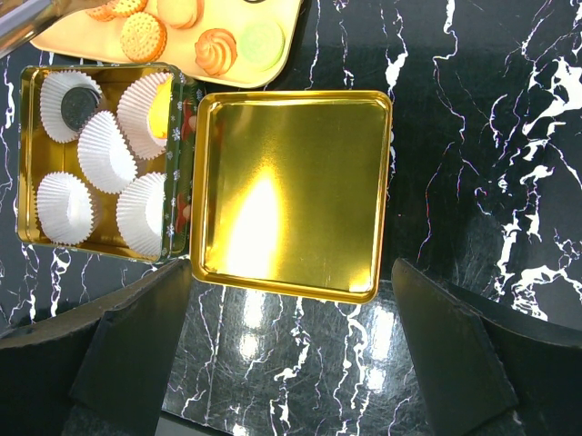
to reach the orange swirl at pixel (216, 44) do the jaws go right? Write 1 for yes and 0 for no.
0
how far do the fingers have to go forward to get to the yellow tray at pixel (227, 14)
[mm]
275 mm
gripper pushed 140 mm where it points... still short of the orange swirl at pixel (216, 44)? Write 1 for yes and 0 for no.
1
Is the gold tin at pixel (43, 156) left or right of the gripper, and by how much? [mm]
Left 250 mm
Determine the axial distance between the fingertips and the gold tin at pixel (43, 156). [mm]
198 mm
Is the arm lined up on the yellow tray at pixel (227, 14), give or take 28 mm? Write 1 for yes and 0 for no.
0
